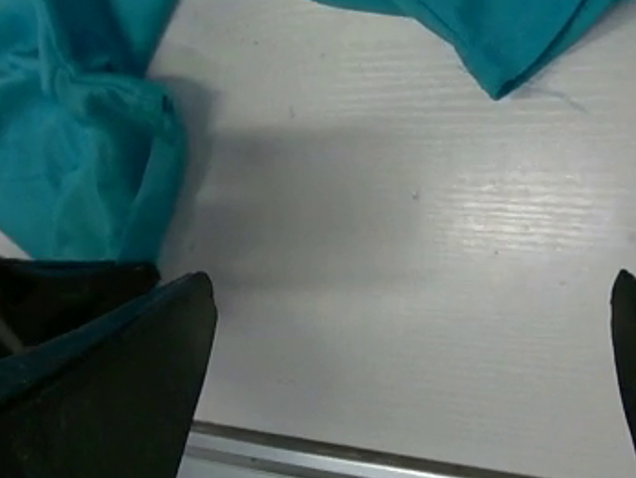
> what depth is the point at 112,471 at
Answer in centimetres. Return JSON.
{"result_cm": 11.1}
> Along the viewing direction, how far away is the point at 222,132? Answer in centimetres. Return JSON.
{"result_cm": 37.4}
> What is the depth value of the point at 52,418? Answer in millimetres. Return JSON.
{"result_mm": 95}
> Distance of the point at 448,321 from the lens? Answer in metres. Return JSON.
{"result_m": 0.333}
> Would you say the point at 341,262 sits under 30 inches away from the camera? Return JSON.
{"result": true}
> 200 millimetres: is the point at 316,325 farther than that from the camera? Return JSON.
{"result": true}
